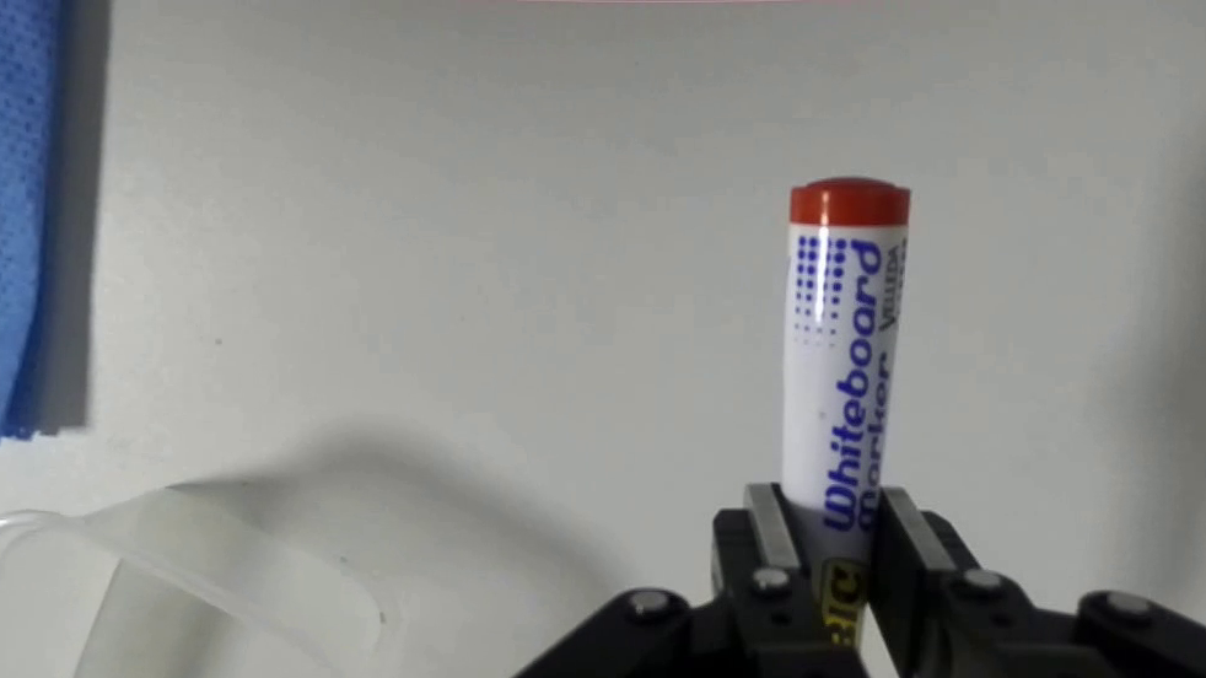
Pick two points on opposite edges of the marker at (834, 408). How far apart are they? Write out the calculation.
Actual size ≈ 1.7 cm
Edges: (784, 405), (887, 412)
Size in pixels = √((887 − 784)² + (412 − 405)²) = 103 px
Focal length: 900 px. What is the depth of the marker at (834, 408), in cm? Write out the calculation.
Depth = focal length × actual size / size in pixels = 900 × 1.7 / 103 = 14.9 cm
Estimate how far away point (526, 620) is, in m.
0.286
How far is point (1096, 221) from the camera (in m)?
0.235
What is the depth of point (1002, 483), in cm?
26.0
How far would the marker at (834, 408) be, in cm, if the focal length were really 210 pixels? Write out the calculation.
Depth = focal length × actual size / size in pixels = 210 × 1.7 / 103 = 3.5 cm
